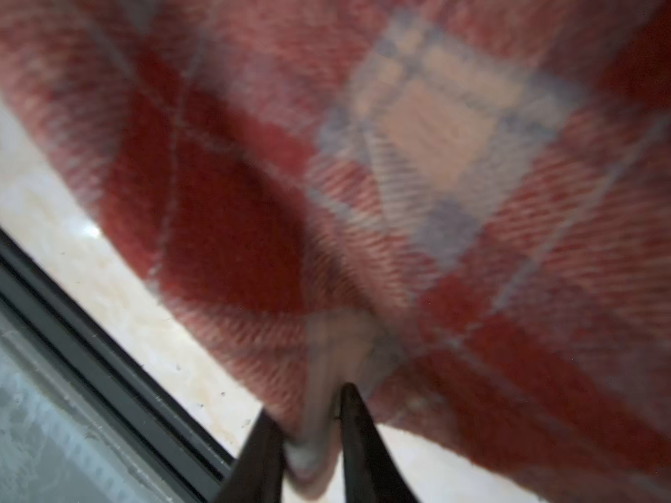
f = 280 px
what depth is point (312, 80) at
roughly 6.5 centimeters
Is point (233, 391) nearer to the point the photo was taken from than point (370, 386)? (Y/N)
N
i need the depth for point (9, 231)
roughly 15.7 centimeters
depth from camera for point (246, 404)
roughly 13.7 centimeters
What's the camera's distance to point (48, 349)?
roughly 17.6 centimeters
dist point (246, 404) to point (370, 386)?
roughly 7.0 centimeters
